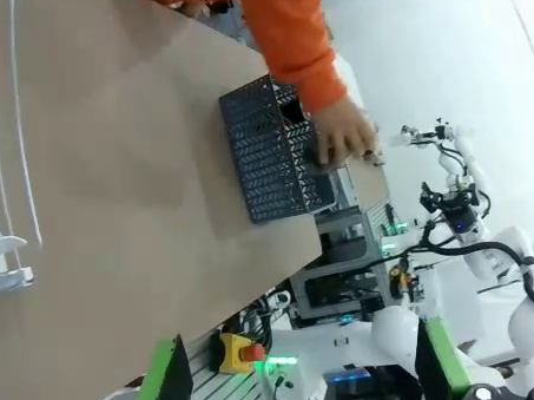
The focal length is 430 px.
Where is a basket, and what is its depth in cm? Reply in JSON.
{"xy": [269, 144], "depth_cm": 83.3}
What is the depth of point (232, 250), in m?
0.776
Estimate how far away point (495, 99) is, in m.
3.874
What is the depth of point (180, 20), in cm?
78.0
